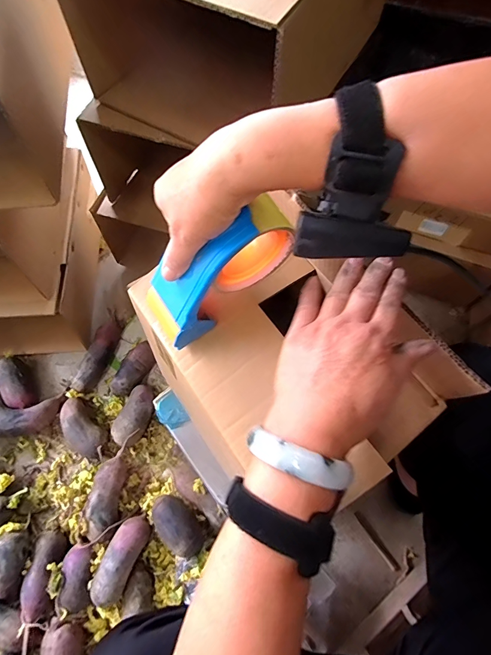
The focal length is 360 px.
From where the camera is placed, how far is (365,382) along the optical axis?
0.250m

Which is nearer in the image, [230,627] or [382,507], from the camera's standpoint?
[230,627]

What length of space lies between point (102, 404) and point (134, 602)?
0.345 m

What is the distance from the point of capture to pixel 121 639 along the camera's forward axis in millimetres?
323

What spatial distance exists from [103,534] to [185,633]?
50.6 centimetres

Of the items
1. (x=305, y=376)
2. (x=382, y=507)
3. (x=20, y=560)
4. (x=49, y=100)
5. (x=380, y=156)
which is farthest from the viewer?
(x=382, y=507)

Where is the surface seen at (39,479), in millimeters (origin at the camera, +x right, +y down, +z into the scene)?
(-405, 296, 708)

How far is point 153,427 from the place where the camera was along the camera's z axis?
2.428 ft

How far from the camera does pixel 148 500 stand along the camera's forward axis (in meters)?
0.682

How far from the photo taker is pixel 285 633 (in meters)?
0.205

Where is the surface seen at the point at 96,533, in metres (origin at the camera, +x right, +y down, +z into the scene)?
(-0.258, 0.354, 0.631)

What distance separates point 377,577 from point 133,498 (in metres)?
0.457

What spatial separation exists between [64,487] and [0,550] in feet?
0.433

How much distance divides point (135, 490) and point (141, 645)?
388 mm

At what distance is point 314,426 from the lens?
0.777 feet

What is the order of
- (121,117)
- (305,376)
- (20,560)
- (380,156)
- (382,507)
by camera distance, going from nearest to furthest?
(380,156)
(305,376)
(121,117)
(20,560)
(382,507)

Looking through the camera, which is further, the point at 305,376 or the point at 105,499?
the point at 105,499

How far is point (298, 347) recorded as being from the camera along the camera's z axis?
27.7cm

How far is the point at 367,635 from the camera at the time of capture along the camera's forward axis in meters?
0.622

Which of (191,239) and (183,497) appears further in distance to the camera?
(183,497)

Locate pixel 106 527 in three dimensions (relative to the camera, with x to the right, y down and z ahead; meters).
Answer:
(-0.242, 0.344, 0.633)

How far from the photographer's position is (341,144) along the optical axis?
0.187m

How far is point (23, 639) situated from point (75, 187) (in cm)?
81.3
